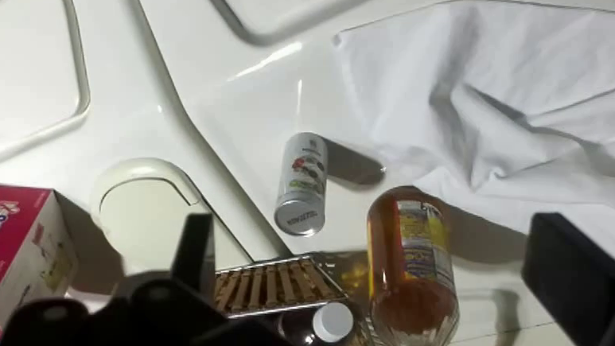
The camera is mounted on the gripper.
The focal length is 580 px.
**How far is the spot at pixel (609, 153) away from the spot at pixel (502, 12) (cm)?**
15.2cm

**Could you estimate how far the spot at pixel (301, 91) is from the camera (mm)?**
500mm

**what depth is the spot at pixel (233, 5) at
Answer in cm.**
49.7cm

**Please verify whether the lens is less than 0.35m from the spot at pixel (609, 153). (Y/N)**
N

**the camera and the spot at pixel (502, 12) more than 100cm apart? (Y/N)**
N

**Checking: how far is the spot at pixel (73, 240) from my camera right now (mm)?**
644mm

